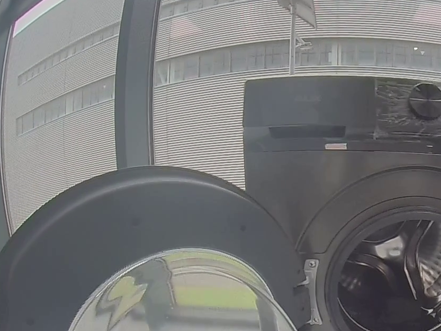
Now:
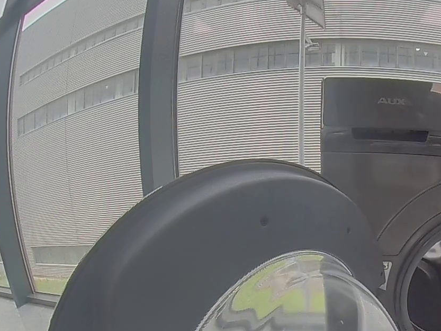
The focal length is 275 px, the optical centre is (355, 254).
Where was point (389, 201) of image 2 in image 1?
[311, 198]
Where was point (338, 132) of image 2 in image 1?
[257, 132]
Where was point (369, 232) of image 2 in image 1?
[276, 229]
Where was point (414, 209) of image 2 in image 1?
[337, 206]
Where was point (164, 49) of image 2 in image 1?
[139, 54]
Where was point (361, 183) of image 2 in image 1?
[282, 181]
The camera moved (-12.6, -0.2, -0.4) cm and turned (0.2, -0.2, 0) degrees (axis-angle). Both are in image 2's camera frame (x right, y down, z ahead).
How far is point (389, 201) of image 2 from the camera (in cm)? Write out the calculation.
In image 1: (311, 198)
Lens distortion: small
With the camera's turn undone = (311, 198) rotated by (-0.2, 0.2, 0) degrees = (312, 199)
Shift in x = 312 - 389 = -77 px
Pixels from centre = 312 - 355 = -43 px
Depth = (focal length · move right - pixels from centre · move ahead) / shift = (275 · (-12.6) - (-43) · (-0.4)) / (-77) = (-3465 - 17.2) / (-77) = -3482.2 / (-77) = 45.2 cm
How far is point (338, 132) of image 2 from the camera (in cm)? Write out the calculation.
In image 1: (257, 132)
Lens distortion: too large to triangulate
Estimated depth ≈ 40.5 cm
